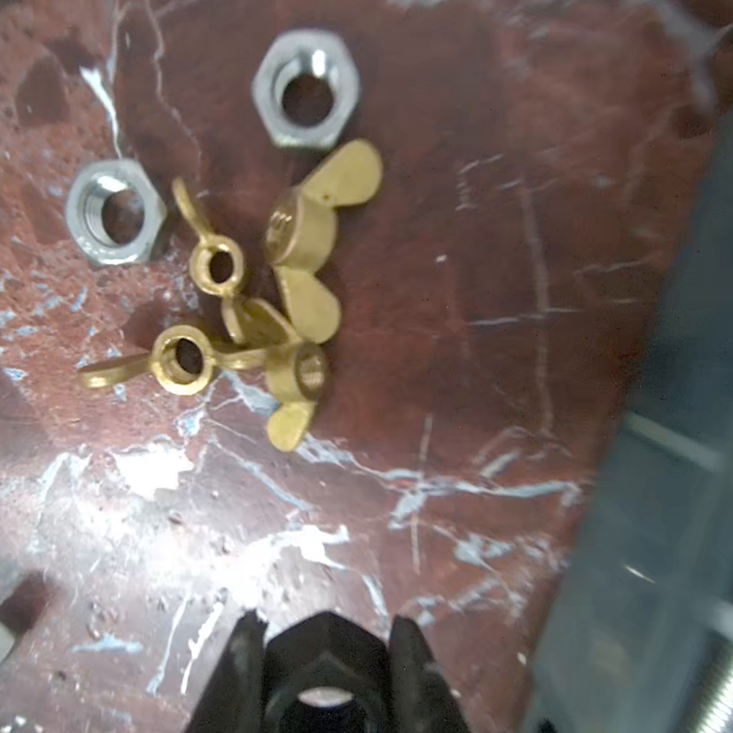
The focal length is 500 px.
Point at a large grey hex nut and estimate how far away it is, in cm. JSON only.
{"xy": [306, 53], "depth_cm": 11.7}
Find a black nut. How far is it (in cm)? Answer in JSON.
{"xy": [326, 663], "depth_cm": 8.5}
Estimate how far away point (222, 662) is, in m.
0.08
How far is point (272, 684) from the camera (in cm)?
8.7
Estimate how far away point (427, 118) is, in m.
0.13
